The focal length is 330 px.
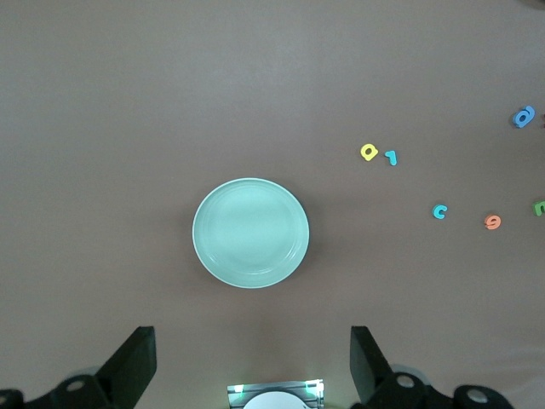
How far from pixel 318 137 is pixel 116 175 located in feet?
1.129

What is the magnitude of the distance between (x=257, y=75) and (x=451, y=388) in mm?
722

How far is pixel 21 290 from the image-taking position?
60.1 centimetres

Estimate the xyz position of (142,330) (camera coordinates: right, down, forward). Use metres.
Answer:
(-0.059, 0.054, 0.146)

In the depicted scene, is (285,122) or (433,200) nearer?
(285,122)

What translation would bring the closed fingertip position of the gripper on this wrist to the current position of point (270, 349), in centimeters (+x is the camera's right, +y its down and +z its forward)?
(0.1, 21.5, 48.0)

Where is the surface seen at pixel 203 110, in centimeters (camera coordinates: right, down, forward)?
(-11.6, -15.8, 53.1)

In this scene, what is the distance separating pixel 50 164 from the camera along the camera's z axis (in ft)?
1.792

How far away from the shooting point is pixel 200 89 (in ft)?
1.716

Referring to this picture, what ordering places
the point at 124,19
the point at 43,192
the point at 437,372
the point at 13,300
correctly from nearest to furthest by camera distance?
the point at 124,19 < the point at 43,192 < the point at 13,300 < the point at 437,372

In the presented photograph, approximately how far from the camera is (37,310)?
61.1 cm

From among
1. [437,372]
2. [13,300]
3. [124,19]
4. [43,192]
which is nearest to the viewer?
[124,19]

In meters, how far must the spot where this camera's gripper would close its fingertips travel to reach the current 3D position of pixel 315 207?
0.424

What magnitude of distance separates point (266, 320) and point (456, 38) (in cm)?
58.0

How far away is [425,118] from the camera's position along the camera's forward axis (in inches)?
21.36

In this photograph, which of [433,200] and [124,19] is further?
[433,200]

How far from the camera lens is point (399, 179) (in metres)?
0.567

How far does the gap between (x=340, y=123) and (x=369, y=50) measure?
0.392 feet

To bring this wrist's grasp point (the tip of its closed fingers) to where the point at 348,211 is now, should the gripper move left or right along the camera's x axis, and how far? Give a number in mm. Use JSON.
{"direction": "right", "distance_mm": 139}

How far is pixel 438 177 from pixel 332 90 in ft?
0.776

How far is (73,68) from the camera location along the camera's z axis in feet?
1.676

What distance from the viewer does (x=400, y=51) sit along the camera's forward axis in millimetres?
516

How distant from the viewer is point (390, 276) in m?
0.612

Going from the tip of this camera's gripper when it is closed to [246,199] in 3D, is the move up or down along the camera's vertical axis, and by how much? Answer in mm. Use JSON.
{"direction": "up", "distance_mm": 77}

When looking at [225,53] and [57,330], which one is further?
[57,330]

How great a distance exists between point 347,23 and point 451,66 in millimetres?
183

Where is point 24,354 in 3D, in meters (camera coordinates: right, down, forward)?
(-0.485, 0.282, 0.633)
